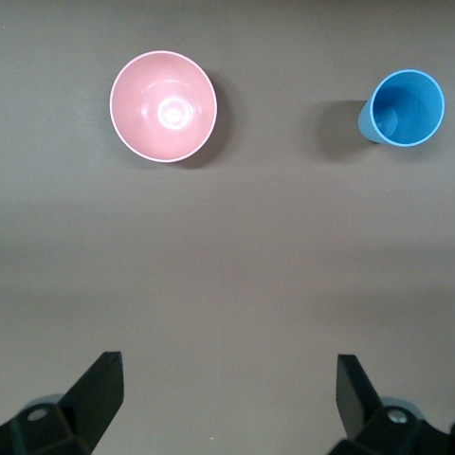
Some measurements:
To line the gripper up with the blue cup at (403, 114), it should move 21 cm to the right and 17 cm up.
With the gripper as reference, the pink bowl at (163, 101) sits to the left.
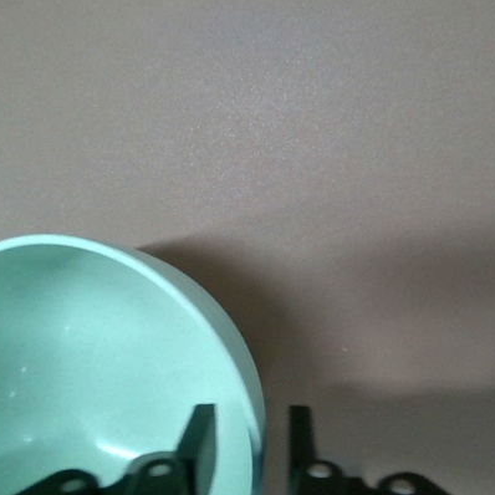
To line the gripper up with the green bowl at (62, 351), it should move 9 cm to the left and 1 cm up.
